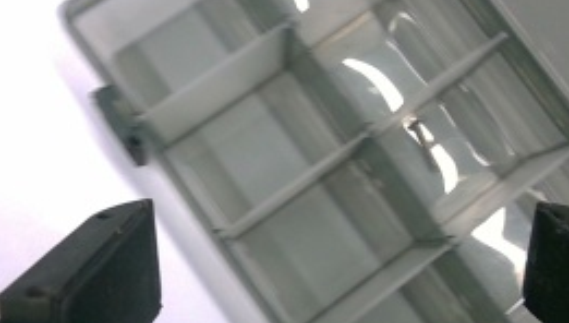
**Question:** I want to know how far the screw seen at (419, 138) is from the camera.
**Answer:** 20.4 centimetres or so.

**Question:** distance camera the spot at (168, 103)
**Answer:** Approximately 16.5 centimetres.

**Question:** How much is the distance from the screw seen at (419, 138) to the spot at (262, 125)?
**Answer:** approx 6.8 centimetres

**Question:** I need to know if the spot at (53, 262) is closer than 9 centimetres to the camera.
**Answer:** yes

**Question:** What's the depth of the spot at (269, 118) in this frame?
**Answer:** Approximately 20.6 centimetres.

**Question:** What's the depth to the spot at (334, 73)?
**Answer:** That's 20.9 centimetres.

